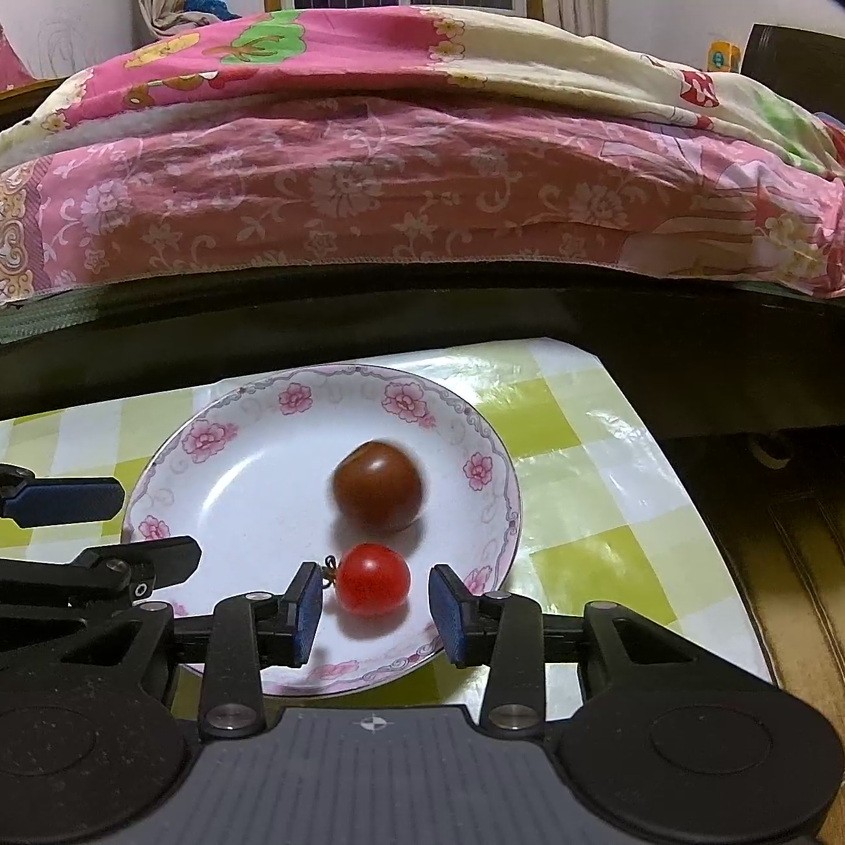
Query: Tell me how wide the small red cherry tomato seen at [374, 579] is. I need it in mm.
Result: 30mm.
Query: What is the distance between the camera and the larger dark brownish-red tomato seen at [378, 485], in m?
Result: 0.196m.
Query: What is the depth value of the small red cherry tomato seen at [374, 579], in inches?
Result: 7.1in.
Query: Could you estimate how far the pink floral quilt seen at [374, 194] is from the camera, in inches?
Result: 10.2in.
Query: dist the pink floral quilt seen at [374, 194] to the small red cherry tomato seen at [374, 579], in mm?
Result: 219mm.
